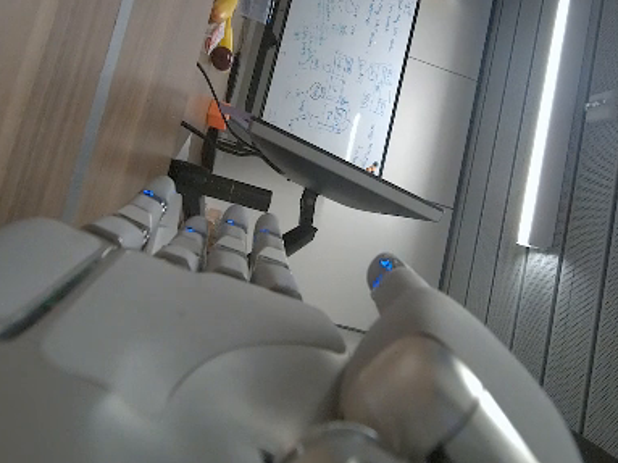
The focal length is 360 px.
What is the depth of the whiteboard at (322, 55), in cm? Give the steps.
Actual size ≈ 72.7 cm
Endpoints: (279, 45), (400, 75)
Apparent size = √((400 − 279)² + (75 − 45)²) = 125 px
Depth = focal length × actual size ÷ apparent size = 360 × 72.7 ÷ 125 = 209.4 cm
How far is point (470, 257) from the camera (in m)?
2.122
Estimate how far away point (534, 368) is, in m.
1.560
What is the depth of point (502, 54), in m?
2.240
